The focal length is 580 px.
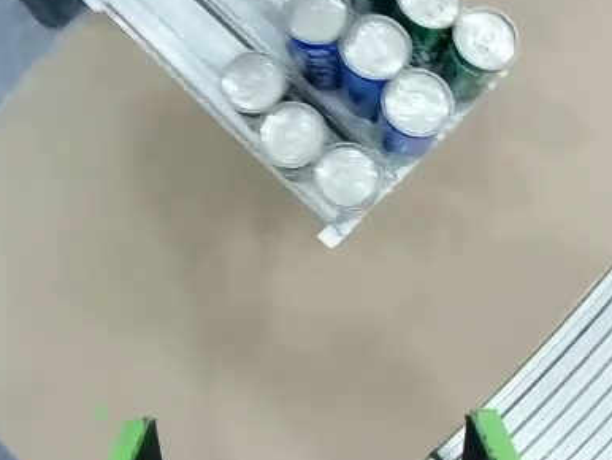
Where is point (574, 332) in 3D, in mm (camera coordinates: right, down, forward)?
(343, 129, 666)

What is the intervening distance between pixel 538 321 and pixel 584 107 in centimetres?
22.9

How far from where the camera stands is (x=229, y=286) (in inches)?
22.10

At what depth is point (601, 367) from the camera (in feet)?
2.179

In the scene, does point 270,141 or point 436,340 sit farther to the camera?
point 436,340

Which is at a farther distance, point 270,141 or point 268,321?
point 268,321

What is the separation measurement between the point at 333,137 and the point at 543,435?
0.472 metres

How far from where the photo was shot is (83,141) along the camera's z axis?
0.571m

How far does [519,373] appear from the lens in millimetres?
672

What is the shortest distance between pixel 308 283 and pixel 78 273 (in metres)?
0.243

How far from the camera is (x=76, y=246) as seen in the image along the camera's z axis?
571 mm

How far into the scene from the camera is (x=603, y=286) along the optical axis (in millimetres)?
664

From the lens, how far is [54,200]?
57.3 cm

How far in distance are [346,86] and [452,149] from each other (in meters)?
0.138

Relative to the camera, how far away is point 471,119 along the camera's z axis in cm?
54.8

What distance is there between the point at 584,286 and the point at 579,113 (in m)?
0.180

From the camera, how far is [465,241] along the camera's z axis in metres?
0.548

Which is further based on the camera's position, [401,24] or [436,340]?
[436,340]

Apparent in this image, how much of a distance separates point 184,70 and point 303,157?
206 mm

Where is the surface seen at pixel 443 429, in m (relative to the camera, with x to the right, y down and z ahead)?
(0.140, 0.203, 0.548)

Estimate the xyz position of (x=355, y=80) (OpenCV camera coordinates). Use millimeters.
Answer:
(39, -117, 435)
